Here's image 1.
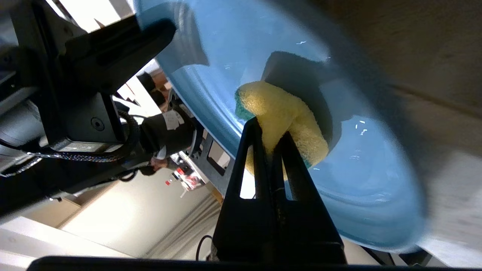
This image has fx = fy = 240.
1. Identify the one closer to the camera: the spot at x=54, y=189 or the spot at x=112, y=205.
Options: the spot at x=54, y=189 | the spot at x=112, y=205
the spot at x=54, y=189
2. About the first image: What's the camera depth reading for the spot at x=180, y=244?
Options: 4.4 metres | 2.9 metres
4.4 metres
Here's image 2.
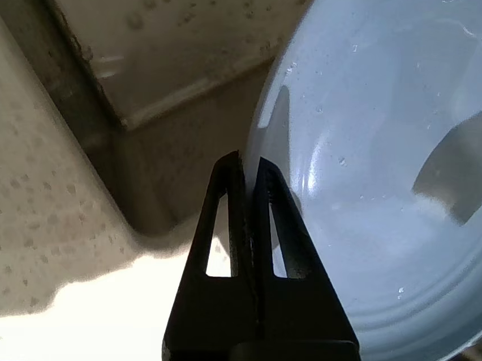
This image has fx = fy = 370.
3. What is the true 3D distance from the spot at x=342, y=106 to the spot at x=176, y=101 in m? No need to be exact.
0.2 metres
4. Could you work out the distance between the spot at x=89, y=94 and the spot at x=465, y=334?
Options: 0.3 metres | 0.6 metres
0.3 metres
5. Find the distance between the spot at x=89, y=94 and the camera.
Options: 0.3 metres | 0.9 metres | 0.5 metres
0.3 metres
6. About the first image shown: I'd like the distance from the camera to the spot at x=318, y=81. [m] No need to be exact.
0.1 metres
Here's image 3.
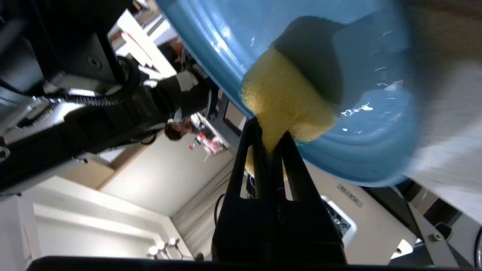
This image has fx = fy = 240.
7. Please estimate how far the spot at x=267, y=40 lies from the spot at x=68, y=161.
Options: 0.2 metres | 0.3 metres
0.3 metres
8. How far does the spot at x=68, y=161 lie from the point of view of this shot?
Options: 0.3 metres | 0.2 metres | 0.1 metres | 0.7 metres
0.3 metres
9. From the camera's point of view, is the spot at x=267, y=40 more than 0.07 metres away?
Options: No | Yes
Yes
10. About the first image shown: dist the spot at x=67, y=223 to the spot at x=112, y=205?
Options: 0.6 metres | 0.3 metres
0.6 metres
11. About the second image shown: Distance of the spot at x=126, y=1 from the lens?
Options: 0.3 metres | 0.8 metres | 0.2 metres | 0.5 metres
0.3 metres
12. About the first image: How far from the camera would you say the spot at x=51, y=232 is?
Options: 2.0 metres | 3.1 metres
3.1 metres
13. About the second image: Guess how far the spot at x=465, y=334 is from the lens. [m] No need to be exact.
0.2 metres
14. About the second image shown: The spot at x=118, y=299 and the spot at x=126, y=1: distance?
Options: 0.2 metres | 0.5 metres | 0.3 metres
0.3 metres
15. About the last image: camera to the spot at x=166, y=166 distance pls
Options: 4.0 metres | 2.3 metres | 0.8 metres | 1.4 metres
4.0 metres
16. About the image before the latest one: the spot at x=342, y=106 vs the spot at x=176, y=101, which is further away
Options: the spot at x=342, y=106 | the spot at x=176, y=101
the spot at x=176, y=101
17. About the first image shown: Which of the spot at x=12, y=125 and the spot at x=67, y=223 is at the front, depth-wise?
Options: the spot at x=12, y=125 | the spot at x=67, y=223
the spot at x=12, y=125
